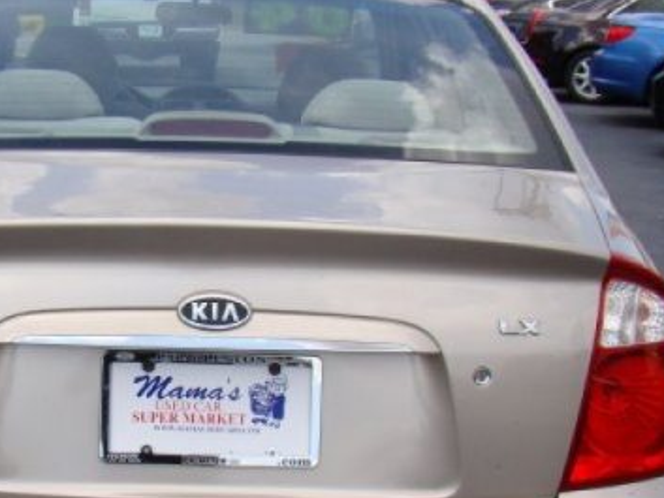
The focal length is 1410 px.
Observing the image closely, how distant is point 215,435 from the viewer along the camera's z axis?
230 centimetres

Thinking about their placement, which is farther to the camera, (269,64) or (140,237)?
(269,64)

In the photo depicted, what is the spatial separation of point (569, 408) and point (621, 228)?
1.52ft

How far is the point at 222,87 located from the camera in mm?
3263

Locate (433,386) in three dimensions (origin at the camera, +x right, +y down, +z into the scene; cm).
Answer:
(17, 23, 235)

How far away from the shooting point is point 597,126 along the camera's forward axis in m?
16.2

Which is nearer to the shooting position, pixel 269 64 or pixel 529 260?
pixel 529 260

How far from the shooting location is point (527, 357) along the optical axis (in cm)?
238

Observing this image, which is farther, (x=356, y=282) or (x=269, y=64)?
(x=269, y=64)

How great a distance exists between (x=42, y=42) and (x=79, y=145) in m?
0.57

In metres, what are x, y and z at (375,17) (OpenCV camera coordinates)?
(0.10, -0.56, 3.49)

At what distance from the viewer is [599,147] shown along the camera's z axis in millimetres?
14204

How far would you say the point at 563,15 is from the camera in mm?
18607

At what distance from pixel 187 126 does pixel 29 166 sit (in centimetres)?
40

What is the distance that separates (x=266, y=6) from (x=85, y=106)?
0.65m

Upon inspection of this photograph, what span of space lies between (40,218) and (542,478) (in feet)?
3.12

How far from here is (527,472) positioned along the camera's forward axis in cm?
239

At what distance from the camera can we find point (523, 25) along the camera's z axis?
71.7 feet

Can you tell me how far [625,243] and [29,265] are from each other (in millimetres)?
1084

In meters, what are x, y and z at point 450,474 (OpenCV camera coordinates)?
(0.20, 0.38, 2.36)

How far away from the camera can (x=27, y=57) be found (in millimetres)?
3200
